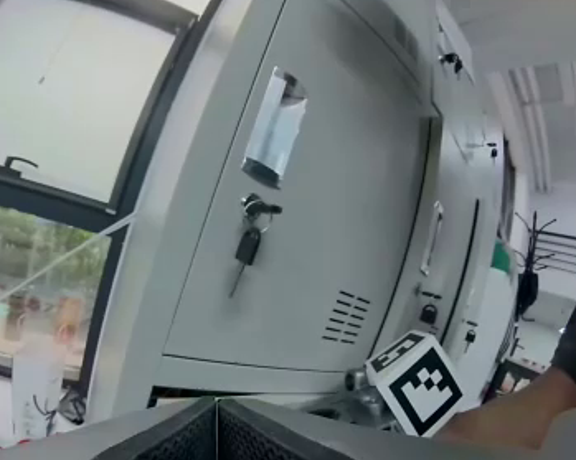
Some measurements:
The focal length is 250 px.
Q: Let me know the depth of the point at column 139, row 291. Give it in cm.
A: Roughly 16.6 cm.
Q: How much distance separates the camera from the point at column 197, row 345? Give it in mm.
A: 184 mm or so.
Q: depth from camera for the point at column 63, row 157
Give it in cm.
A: Approximately 61.1 cm.
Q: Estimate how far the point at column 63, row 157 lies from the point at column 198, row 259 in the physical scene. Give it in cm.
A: Close to 82.5 cm.
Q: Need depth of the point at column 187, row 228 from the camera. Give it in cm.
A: The camera is 17.8 cm from the point at column 187, row 228.
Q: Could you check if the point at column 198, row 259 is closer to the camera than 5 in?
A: Nope
